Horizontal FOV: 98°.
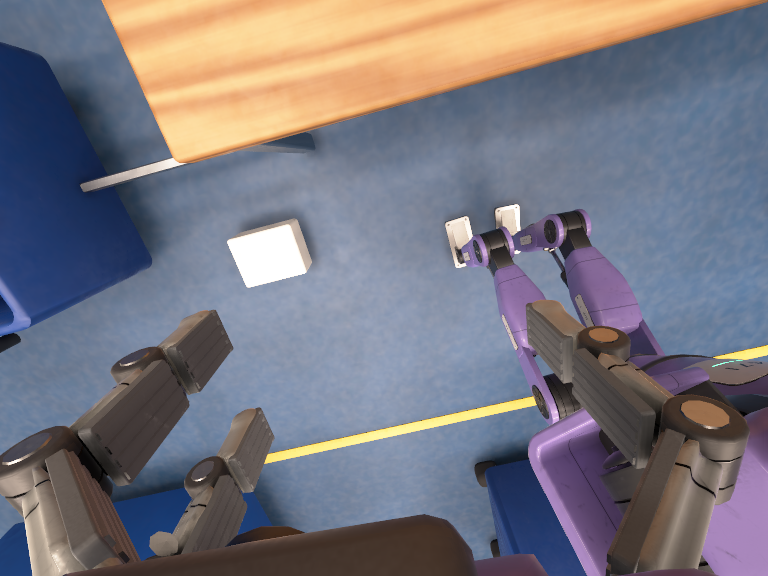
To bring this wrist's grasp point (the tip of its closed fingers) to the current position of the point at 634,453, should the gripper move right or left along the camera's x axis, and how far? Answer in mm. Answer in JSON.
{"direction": "right", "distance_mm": 67}

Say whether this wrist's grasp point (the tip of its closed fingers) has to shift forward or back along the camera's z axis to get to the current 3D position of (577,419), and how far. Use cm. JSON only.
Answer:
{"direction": "forward", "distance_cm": 15.0}

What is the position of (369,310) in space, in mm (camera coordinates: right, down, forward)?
(-66, 102, 1512)

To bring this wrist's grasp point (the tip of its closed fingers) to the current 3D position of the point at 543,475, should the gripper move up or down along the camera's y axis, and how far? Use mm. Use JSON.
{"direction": "down", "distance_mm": 158}

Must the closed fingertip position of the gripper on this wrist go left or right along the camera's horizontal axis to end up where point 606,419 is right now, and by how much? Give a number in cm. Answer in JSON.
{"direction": "right", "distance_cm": 6.6}

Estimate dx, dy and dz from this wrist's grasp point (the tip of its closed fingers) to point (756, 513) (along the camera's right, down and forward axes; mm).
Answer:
(212, 100, 39)

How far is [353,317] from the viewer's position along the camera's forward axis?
1523 millimetres

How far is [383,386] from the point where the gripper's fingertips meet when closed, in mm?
1586

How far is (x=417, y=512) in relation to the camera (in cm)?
201.5

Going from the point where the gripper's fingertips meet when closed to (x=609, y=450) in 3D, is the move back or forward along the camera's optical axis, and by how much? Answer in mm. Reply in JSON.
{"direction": "forward", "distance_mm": 222}

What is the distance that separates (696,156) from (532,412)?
1.331 m

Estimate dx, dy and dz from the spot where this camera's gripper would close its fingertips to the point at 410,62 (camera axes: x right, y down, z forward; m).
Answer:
(0.035, -0.328, 0.291)

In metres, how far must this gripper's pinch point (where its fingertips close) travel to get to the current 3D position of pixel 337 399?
1.645

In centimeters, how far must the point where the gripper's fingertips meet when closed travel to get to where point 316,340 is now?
146.0

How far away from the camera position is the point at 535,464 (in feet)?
1.118

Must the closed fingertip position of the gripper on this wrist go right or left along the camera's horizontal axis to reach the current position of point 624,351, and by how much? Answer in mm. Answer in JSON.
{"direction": "right", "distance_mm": 76}

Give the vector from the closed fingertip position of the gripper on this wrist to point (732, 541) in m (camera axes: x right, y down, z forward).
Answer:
(0.211, 0.125, 0.050)

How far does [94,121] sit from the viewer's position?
120.4 cm

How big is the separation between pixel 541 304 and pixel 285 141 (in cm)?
83.9

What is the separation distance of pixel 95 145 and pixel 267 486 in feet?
6.003
